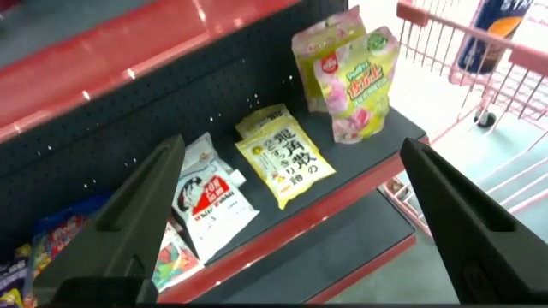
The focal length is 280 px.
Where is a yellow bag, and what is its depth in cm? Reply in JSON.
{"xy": [287, 162], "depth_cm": 57.8}
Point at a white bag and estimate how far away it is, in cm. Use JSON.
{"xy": [210, 197], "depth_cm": 55.0}
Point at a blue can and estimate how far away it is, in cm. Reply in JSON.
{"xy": [491, 25], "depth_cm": 46.8}
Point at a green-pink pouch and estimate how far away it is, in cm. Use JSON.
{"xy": [351, 69], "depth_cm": 51.1}
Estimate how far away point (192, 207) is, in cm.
54.4
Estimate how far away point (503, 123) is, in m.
1.11
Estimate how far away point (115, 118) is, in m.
0.56
